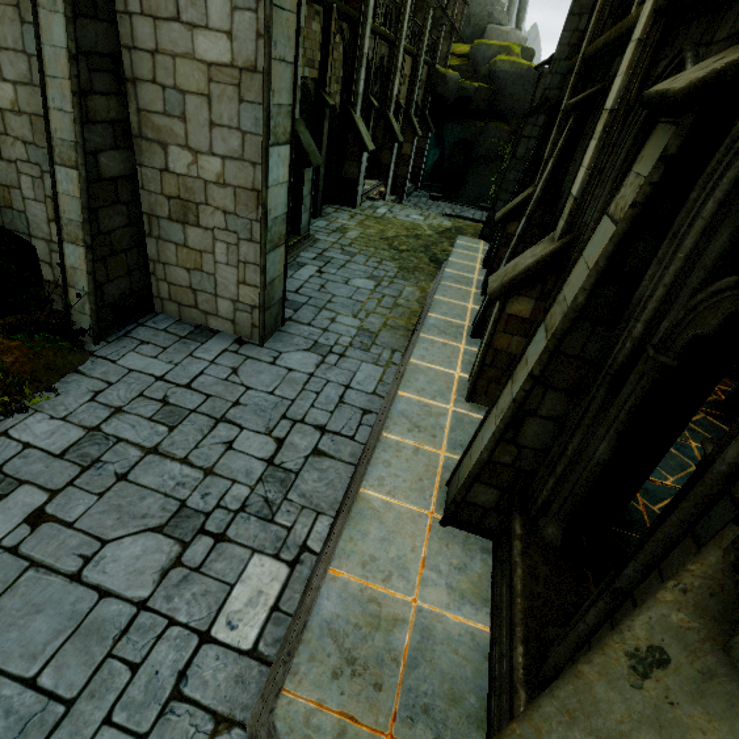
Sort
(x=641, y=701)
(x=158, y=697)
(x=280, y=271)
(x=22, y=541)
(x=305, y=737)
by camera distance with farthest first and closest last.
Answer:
(x=280, y=271)
(x=22, y=541)
(x=158, y=697)
(x=305, y=737)
(x=641, y=701)

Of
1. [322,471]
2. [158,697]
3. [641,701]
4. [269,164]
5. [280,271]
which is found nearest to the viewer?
[641,701]

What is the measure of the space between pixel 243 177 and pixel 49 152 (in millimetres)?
2863

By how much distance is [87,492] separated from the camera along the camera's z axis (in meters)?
5.08

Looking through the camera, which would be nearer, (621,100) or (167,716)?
(167,716)

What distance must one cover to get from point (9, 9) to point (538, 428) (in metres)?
9.17

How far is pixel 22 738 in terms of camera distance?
130 inches

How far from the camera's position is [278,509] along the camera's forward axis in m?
5.32

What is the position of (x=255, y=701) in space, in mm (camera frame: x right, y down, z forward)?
(-994, 2871, 3740)

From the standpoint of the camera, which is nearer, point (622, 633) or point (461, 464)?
point (622, 633)

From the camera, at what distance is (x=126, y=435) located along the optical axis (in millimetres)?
5895

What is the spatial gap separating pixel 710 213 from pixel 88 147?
7683 mm

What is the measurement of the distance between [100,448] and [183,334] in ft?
10.2

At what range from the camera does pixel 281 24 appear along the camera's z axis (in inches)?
224

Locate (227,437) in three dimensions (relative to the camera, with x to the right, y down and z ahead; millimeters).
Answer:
(-2087, 992, 6169)

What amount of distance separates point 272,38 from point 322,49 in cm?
955

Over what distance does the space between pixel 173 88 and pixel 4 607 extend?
22.9 feet

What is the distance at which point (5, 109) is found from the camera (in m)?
6.51

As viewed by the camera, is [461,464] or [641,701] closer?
[641,701]

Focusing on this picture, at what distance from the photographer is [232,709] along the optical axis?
3672 millimetres

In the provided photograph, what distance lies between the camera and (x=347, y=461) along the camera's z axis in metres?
6.16

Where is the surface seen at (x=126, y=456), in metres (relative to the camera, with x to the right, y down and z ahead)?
(-3.26, 1.15, 5.61)

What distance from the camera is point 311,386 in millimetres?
7472
